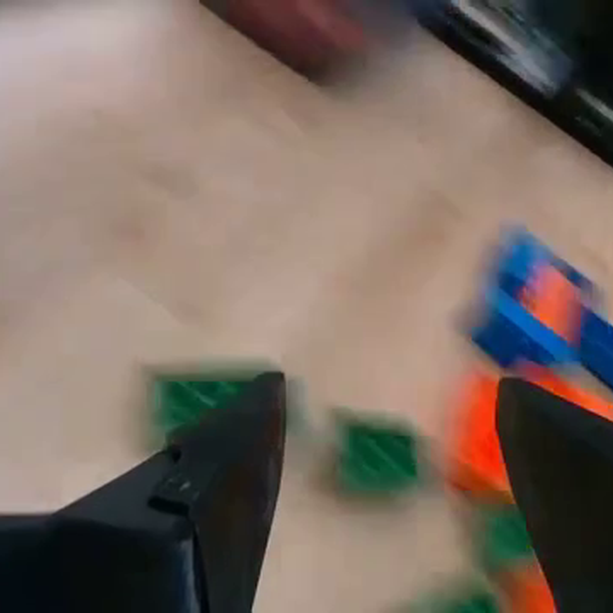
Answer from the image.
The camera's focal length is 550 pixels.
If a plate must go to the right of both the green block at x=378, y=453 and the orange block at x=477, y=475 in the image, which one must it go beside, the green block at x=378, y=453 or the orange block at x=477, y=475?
the orange block

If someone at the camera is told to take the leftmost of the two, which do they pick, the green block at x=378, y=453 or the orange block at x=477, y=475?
the green block

